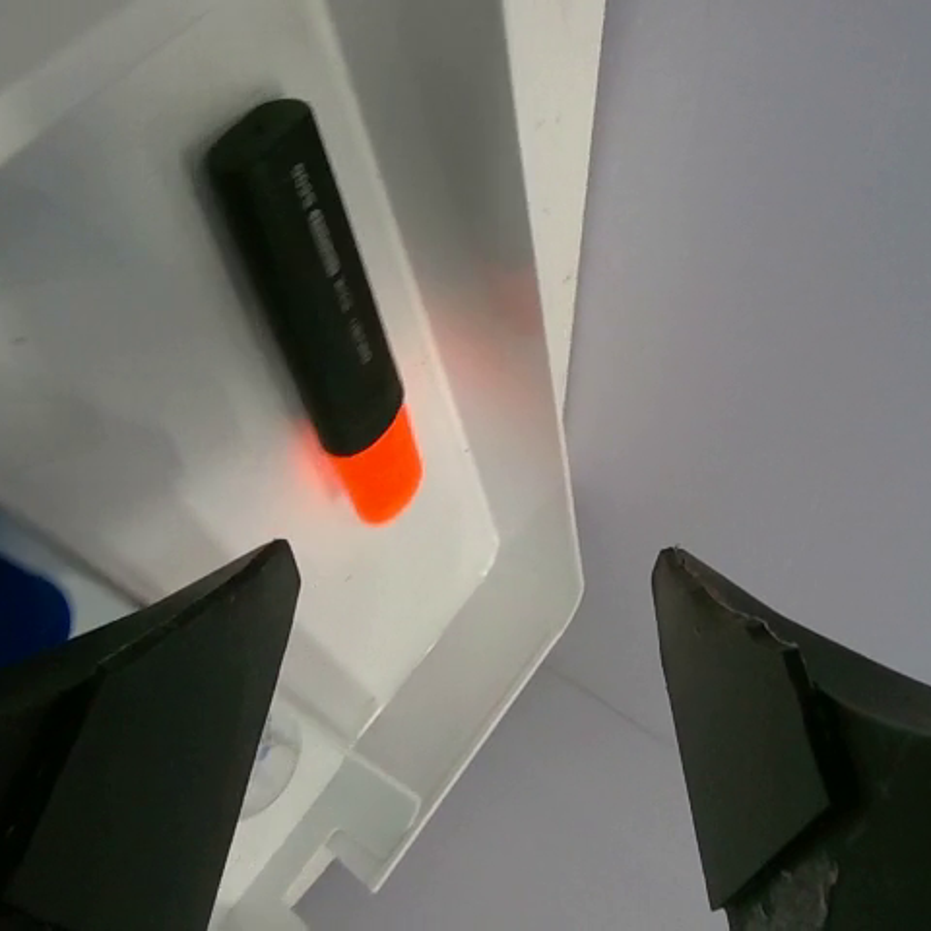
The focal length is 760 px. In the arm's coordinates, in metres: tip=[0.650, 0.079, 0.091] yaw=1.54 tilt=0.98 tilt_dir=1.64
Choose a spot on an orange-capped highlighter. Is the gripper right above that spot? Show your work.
Orange-capped highlighter: at (321, 311)
Spot straight below the gripper: (268, 445)
Offset right in the picture ≈ 0.010 m
Offset up in the picture ≈ 0.036 m
Picture right, in the arm's axes = (cos(yaw), sin(yaw)) = (cos(1.54), sin(1.54)) = (0.031, 1.000)
Picture up, in the arm's axes = (-sin(yaw), cos(yaw)) = (-1.000, 0.031)
Move = offset right × picture right + offset up × picture up = 0.010 × (0.031, 1.000) + 0.036 × (-1.000, 0.031) = (-0.036, 0.011) m
Target = tip + move = (0.650, 0.079) + (-0.036, 0.011) = (0.614, 0.090) m
Length of the move = √((-0.036)² + 0.011²) = 0.038 m
Lined up (within 0.02 m)? 0.038 ≥ 0.02, so no
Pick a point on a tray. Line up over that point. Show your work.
Tray: at (534, 291)
Spot straight below the gripper: (268, 445)
Offset right in the picture ≈ 0.049 m
Offset up in the picture ≈ 0.029 m
Picture right, in the arm's axes = (cos(yaw), sin(yaw)) = (cos(1.54), sin(1.54)) = (0.031, 1.000)
Picture up, in the arm's axes = (-sin(yaw), cos(yaw)) = (-1.000, 0.031)
Move = offset right × picture right + offset up × picture up = 0.049 × (0.031, 1.000) + 0.029 × (-1.000, 0.031) = (-0.027, 0.050) m
Target = tip + move = (0.650, 0.079) + (-0.027, 0.050) = (0.623, 0.129) m
Length of the move = √((-0.027)² + 0.050²) = 0.057 m
Lined up already (within 0.02 m)? 0.057 ≥ 0.02, so no
